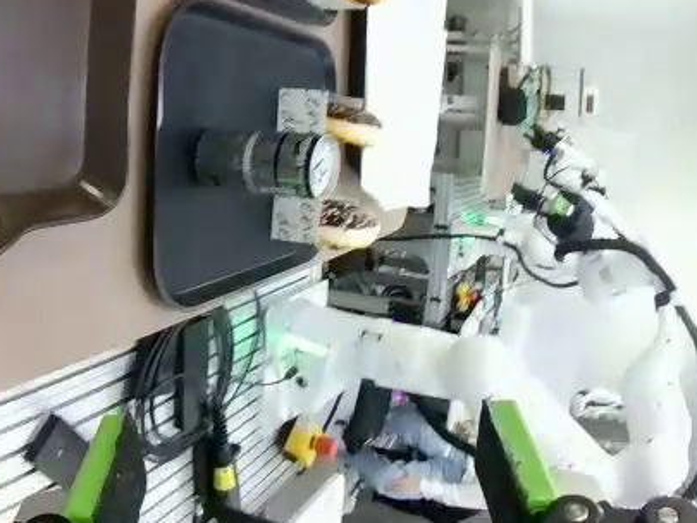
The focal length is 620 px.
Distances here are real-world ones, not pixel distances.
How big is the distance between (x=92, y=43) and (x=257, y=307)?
64.7 centimetres

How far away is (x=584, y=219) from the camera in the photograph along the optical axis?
41.84 inches

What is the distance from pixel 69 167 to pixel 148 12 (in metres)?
0.136

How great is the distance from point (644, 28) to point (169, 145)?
4.043m

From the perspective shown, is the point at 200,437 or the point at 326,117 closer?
the point at 326,117

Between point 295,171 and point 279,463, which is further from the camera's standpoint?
point 279,463

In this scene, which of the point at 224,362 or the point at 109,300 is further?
the point at 224,362

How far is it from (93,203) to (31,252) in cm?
5.1

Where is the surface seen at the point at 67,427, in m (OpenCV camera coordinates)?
(-0.291, 0.177, 0.589)

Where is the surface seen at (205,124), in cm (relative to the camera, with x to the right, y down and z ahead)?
(-12.1, -11.7, 51.2)

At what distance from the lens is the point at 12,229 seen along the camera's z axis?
0.311 m

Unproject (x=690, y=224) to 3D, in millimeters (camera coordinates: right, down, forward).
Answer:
(2275, -228, 3694)

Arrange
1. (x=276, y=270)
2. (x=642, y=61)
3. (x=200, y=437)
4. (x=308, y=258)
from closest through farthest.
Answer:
(x=276, y=270) < (x=308, y=258) < (x=200, y=437) < (x=642, y=61)

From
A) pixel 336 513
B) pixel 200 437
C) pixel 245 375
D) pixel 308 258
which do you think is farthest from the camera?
pixel 336 513

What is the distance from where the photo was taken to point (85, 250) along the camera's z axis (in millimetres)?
401

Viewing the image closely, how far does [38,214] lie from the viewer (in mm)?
335

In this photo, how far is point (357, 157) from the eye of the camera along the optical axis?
2.776 ft

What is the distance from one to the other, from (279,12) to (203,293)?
299mm

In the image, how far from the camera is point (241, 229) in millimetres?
599

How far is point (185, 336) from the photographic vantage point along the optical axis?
30.35 inches

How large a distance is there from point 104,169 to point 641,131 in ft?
13.262

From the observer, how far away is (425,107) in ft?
3.157

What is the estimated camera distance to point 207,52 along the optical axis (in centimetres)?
49.5
